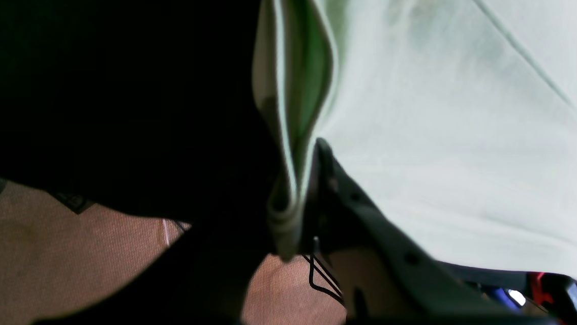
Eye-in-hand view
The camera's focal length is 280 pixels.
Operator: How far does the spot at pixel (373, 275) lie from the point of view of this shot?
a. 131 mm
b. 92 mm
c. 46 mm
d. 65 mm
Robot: d.
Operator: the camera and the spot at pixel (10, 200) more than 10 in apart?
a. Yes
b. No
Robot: a.
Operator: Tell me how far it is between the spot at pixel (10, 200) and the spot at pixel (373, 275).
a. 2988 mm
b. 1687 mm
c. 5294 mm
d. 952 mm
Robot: d.
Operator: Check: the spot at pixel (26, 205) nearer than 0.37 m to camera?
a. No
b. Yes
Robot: a.
